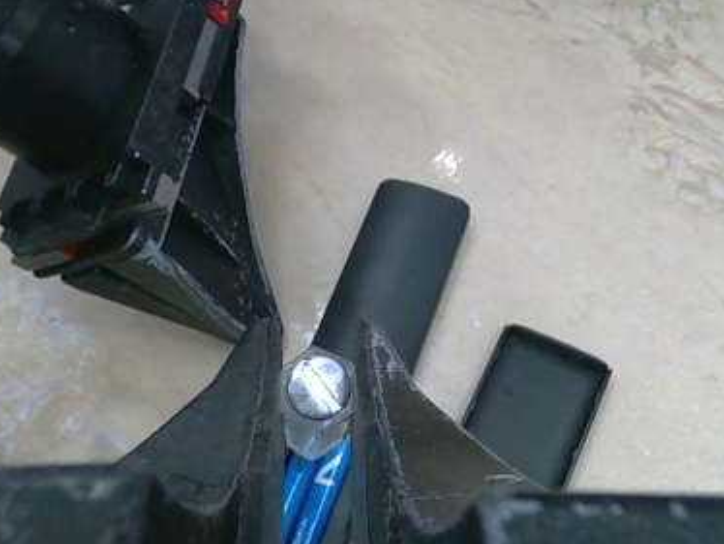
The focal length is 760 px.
[INFO] pixel of the remote control: 392,260
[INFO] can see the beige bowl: no
[INFO] can see the loose cover: yes
[INFO] measured distance the surface at 107,382 to the surface at 635,47 (cm): 26.6
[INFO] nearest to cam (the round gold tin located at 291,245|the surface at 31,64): no round gold tin visible
[INFO] estimated depth of the blue battery located at 320,506 (cm): 25.3
